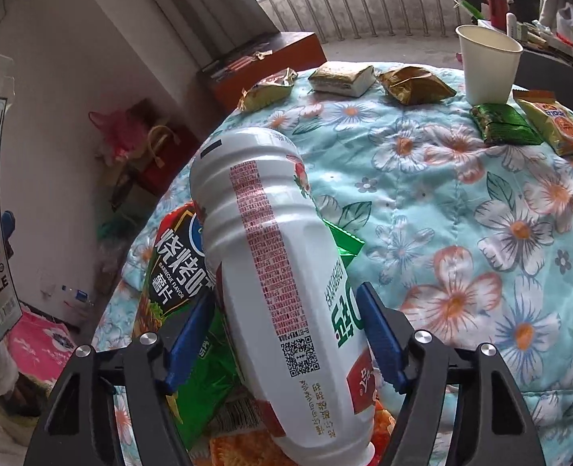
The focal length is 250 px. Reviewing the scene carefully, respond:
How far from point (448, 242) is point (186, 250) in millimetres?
187

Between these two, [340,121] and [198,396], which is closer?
[198,396]

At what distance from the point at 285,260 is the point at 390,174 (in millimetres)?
143

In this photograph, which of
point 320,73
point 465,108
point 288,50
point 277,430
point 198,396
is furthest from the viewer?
point 288,50

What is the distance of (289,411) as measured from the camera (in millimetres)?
72

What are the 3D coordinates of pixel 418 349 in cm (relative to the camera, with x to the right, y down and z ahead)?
(4.5, 3.9, 6.8)

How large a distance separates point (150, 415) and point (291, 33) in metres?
1.199

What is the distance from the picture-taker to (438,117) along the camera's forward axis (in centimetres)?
19.1

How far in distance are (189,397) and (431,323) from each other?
6.05 inches

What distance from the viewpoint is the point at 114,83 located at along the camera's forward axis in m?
0.897

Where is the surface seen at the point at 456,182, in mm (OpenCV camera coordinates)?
(134, -39, 158)

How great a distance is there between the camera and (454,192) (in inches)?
6.16

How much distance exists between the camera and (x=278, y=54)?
2.349ft

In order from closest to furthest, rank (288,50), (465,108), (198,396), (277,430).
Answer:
(277,430)
(198,396)
(465,108)
(288,50)

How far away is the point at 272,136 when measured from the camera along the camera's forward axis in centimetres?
10.9

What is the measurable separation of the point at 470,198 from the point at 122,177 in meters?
1.426

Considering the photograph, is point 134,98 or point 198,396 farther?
point 134,98

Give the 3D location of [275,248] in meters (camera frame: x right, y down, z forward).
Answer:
(-0.004, 0.005, 0.086)

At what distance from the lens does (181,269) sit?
0.162 metres

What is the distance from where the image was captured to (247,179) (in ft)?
0.319

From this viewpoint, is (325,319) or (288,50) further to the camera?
(288,50)

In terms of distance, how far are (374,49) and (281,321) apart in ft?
6.630

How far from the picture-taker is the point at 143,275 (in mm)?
243
